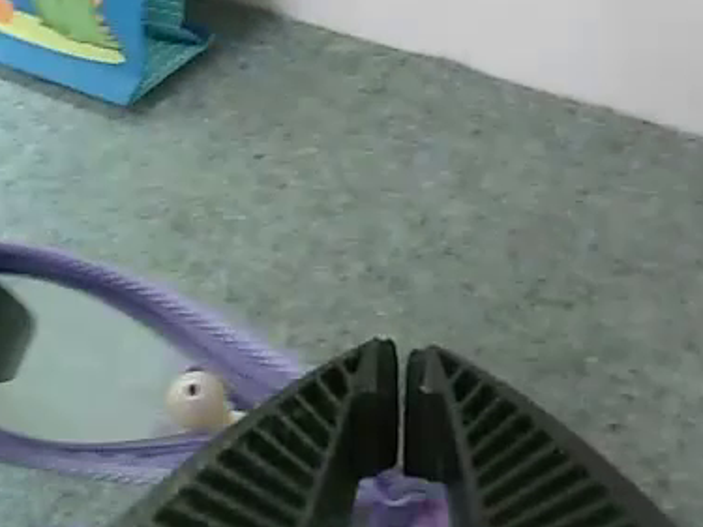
**At what distance from the camera does the spot at pixel (227, 490) appear? Give it in mm. Digits only.**
99

**Okay, how far behind the spot at pixel (570, 501) does the spot at pixel (563, 417) sit? Give it in mm. Digits only.**
267

**Compare the depth of the spot at pixel (102, 432) and the spot at pixel (518, 111). Which is farther?**
spot at pixel (518, 111)

**How far into the scene is the spot at pixel (81, 233), counting from the camera? Give it in mm. Digits only.**
474

**Along the viewing direction, how far away is the spot at pixel (252, 92)? Give it in mm. Digits only.**
529

**How far is it from the spot at pixel (570, 501) over to the spot at pixel (227, 490)? Give it in mm. Digits only.**
38

**how far apart the spot at pixel (518, 111) and the spot at pixel (252, 92)
Give it in mm. Digits only.**
165

